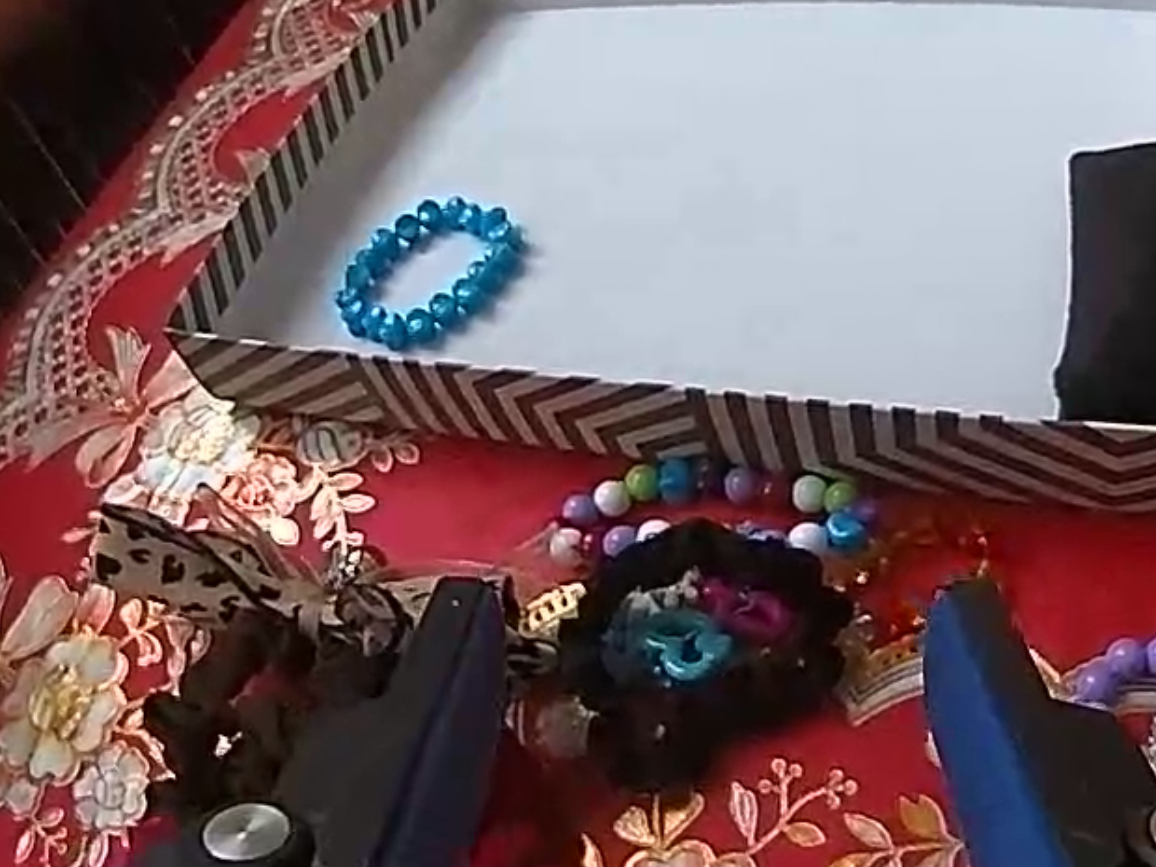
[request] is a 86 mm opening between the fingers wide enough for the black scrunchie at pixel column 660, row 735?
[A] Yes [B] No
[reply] [A] Yes
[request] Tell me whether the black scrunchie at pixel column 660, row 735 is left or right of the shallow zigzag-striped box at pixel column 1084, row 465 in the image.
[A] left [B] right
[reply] [A] left
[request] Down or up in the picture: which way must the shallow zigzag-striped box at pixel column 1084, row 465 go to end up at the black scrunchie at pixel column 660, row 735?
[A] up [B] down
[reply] [B] down
